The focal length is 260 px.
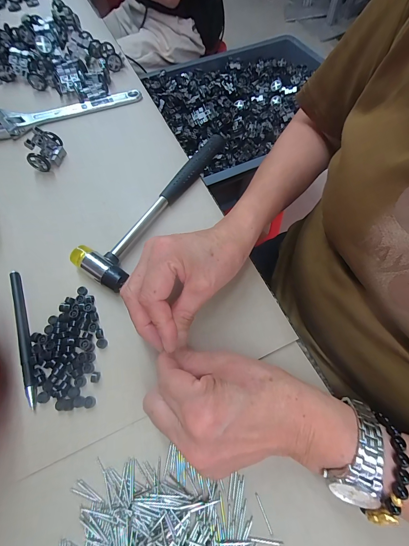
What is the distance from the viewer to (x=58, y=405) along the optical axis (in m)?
0.224

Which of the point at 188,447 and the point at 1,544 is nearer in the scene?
the point at 188,447

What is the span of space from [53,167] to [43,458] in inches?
12.79

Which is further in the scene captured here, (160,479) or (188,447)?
(160,479)

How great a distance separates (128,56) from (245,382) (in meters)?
0.919

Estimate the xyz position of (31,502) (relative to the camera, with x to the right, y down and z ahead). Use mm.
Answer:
(-129, 169, 203)

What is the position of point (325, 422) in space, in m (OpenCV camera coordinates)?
(0.077, 0.096, 0.179)

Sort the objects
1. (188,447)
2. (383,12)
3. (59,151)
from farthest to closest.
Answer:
(59,151) > (383,12) > (188,447)

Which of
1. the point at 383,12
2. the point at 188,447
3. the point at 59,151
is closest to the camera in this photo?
the point at 188,447

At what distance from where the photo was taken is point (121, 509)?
0.199m

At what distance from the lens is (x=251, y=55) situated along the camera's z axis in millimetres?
698

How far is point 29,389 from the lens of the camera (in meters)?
0.228

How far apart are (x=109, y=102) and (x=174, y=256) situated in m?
0.346

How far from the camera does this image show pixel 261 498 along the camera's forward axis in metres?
0.205

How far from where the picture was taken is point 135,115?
1.275 feet

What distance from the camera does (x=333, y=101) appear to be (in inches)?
10.44

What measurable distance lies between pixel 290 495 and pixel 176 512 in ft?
0.275

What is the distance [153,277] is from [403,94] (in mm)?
214

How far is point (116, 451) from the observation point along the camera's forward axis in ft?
0.710

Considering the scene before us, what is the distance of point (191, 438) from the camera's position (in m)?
0.165

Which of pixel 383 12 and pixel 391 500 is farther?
pixel 383 12

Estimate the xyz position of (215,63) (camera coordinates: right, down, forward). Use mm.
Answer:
(27, -572, 674)

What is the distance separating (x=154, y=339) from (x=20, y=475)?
142 millimetres
